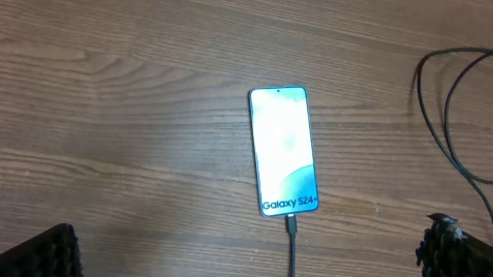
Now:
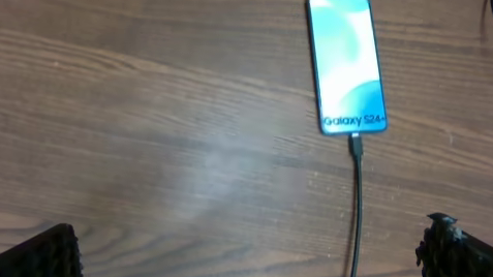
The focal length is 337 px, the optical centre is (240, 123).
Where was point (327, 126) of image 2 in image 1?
[265, 210]
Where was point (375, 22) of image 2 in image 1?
[311, 107]
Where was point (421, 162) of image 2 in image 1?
[349, 232]
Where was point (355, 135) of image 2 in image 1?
[290, 216]
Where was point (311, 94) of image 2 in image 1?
[252, 181]
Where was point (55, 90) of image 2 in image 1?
[27, 196]
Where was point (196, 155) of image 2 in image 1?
[152, 243]
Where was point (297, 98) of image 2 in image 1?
[239, 186]
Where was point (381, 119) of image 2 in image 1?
[314, 199]
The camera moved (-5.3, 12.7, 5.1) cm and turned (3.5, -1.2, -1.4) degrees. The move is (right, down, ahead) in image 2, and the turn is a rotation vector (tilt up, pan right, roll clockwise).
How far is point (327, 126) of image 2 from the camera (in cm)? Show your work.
Match in image 1: (265, 210)
Lens distortion: small
Without the rotation = (265, 210) rotated by (-3.5, 1.2, 1.4) degrees = (270, 233)
Disparity in y = 233 − 126 = 107 px
Pixels from centre = 233 − 123 = 110 px
Depth = (focal length × move down − pixels from centre × move ahead) ÷ disparity = (337 × 12.7 − 110 × 5.1) ÷ 107 = (4279.9 − 561) ÷ 107 = 3718.9 ÷ 107 = 34.8 cm
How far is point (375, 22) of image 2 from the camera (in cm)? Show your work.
Match in image 1: (311, 107)
Lens distortion: small
Without the rotation = (311, 107) rotated by (-3.5, 1.2, 1.4) degrees = (318, 129)
Disparity in y = 129 − 22 = 107 px
Pixels from centre = 129 − 123 = 6 px
Depth = (focal length × move down − pixels from centre × move ahead) ÷ disparity = (337 × 12.7 − 6 × 5.1) ÷ 107 = (4279.9 − 30.6) ÷ 107 = 4249.3 ÷ 107 = 39.7 cm
